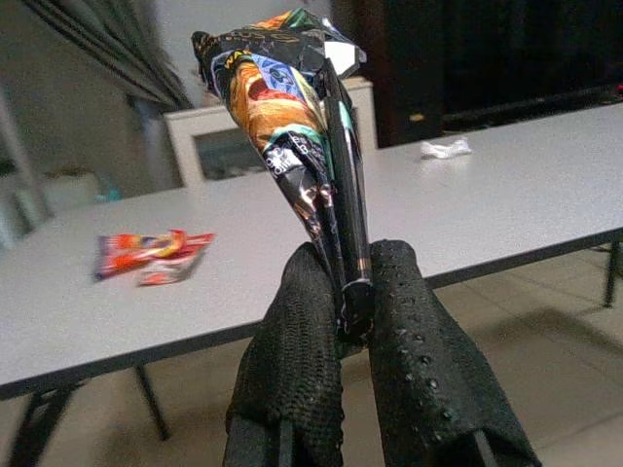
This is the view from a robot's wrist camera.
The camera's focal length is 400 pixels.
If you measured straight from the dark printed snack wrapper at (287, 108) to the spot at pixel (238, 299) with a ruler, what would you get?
~33.4 cm.
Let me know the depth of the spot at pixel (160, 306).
~42.4 cm.
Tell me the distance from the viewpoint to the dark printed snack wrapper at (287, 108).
~10.6 cm.
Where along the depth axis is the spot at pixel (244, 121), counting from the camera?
~10.8 cm.
